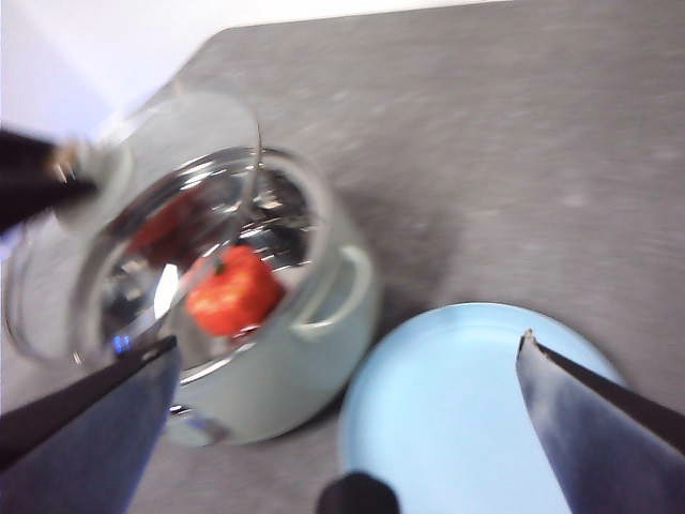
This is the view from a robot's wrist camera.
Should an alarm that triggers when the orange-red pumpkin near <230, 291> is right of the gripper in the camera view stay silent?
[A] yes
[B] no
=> A
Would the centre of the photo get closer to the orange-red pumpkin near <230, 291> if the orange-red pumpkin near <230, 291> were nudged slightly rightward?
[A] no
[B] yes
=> B
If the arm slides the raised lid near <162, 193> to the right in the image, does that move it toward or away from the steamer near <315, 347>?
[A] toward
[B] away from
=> A
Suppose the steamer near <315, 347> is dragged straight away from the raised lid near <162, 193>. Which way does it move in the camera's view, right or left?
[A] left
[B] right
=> B
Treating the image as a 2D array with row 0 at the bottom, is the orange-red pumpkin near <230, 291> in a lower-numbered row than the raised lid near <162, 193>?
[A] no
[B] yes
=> B
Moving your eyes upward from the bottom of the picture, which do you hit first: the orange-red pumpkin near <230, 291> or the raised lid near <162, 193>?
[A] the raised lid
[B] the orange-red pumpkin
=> B
